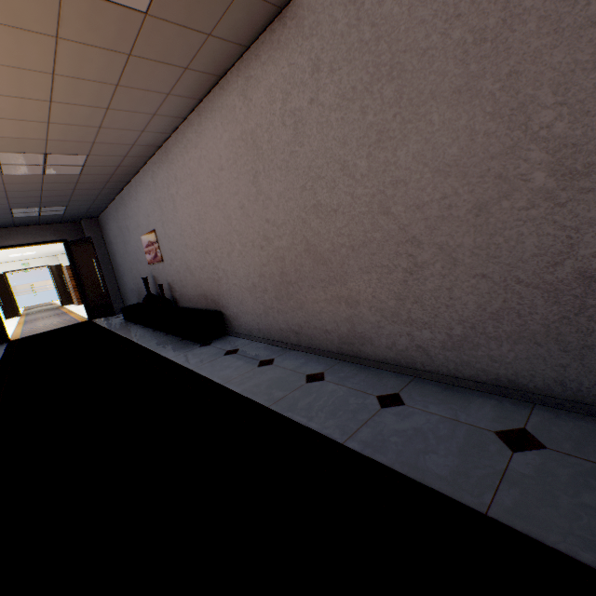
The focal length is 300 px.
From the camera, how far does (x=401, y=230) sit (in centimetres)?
214

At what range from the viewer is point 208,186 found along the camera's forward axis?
3.92 meters

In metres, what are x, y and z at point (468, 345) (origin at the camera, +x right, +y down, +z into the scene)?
(1.15, 0.32, 2.01)

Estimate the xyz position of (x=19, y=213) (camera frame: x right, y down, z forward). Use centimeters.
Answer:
(-644, -195, 688)

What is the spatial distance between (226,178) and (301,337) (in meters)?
2.08

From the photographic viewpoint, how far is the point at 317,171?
2.55 m

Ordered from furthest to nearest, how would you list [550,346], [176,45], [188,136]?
[188,136]
[176,45]
[550,346]

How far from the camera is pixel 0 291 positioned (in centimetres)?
1584

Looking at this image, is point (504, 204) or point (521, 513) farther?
point (504, 204)

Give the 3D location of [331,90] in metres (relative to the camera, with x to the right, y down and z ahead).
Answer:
(0.25, -1.57, 2.26)

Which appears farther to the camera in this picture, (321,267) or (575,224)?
(321,267)

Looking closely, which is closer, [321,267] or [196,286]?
[321,267]

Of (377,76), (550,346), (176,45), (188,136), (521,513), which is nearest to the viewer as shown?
(521,513)

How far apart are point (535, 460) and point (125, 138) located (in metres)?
5.30

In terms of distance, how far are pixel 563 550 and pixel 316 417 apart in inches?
51.7

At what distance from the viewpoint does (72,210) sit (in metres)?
7.59

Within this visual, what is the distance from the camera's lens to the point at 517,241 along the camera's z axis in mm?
1667

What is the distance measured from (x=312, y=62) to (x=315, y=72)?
0.24 ft

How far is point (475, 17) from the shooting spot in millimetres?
1546

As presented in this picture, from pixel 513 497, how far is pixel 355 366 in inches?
60.9

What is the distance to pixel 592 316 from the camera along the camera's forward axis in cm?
152

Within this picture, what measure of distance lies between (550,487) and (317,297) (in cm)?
208

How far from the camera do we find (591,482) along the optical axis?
1.26 m
